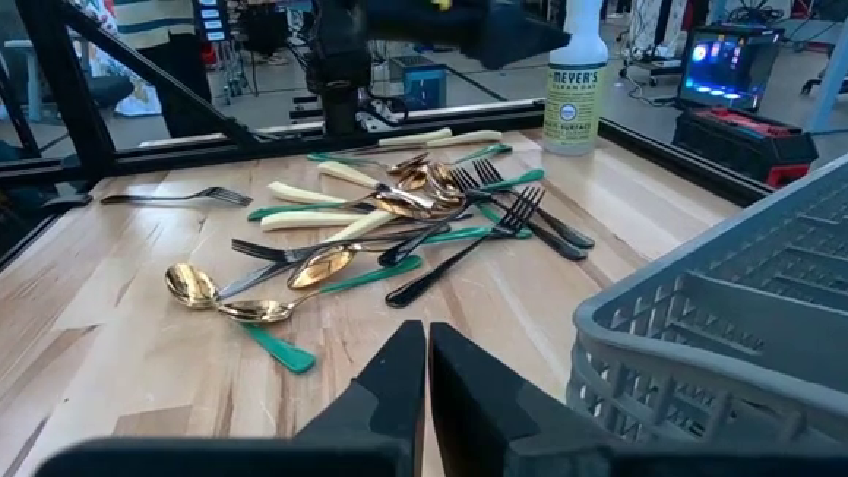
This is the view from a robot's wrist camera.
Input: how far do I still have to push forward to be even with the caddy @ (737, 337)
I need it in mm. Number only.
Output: 38
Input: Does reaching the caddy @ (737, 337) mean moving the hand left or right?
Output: right
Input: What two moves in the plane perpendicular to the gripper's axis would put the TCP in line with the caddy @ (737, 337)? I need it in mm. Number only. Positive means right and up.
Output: [103, -21]
